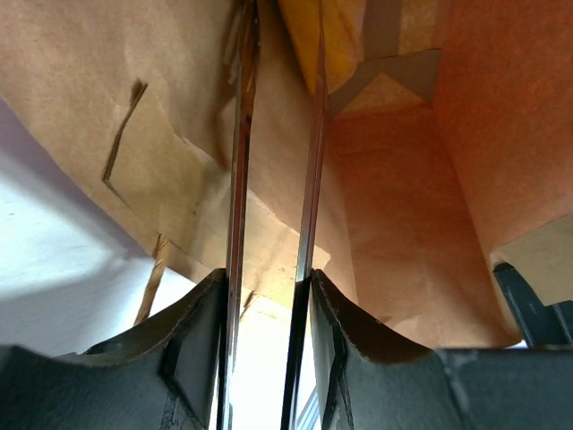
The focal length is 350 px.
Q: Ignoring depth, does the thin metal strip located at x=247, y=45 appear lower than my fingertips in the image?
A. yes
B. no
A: B
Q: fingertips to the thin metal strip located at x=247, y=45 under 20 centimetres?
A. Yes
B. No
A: A
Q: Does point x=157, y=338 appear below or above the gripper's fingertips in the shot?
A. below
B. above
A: A
